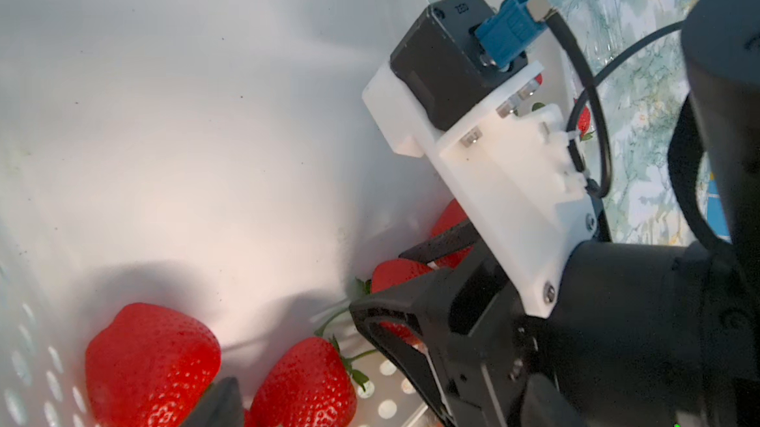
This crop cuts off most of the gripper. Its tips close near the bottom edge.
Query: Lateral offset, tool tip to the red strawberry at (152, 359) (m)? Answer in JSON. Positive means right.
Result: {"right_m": -0.076}
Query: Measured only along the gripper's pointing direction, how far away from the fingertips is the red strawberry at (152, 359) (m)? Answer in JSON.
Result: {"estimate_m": 0.041}
